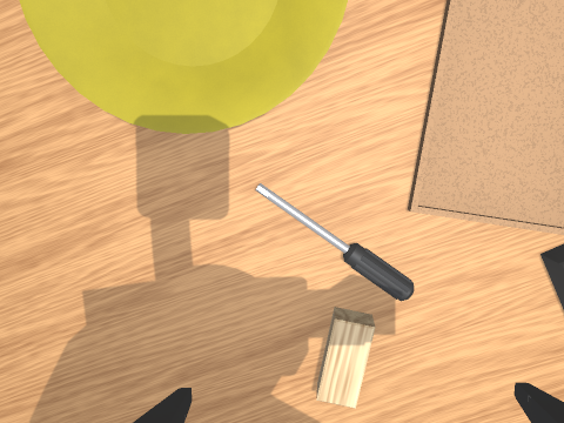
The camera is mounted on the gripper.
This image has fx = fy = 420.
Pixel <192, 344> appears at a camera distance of 32.9cm.
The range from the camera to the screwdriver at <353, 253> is 28.7cm.
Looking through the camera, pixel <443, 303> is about 30.2cm away.
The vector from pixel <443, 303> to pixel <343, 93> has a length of 16.8cm.
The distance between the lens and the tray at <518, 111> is 27.2cm.
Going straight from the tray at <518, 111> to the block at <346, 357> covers 20.5cm.
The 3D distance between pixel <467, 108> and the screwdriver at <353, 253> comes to 12.5cm.
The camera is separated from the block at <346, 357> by 29.1cm.
